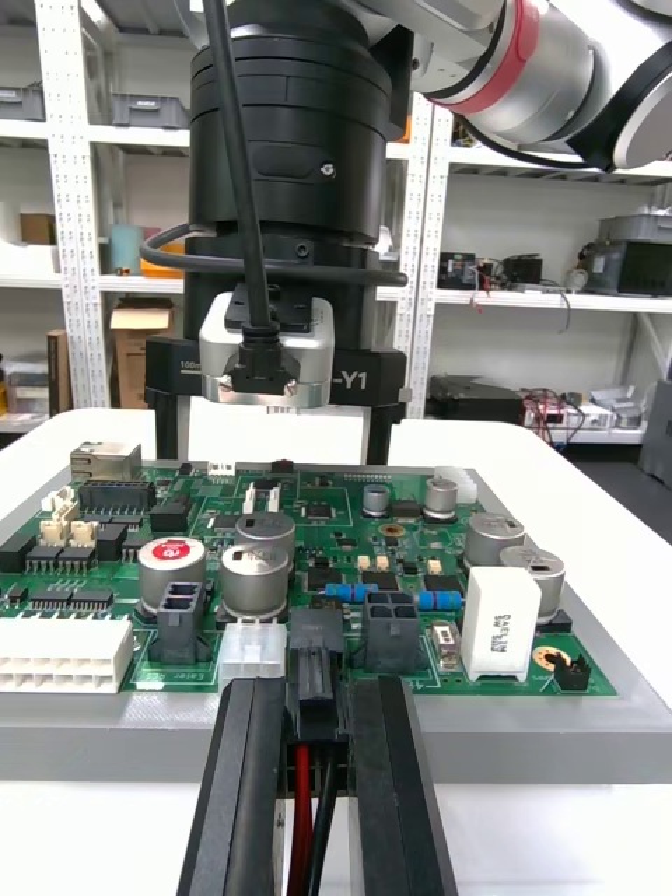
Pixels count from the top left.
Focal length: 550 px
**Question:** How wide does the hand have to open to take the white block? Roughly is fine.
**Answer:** about 2cm

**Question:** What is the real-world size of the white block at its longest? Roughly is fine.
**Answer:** about 3cm

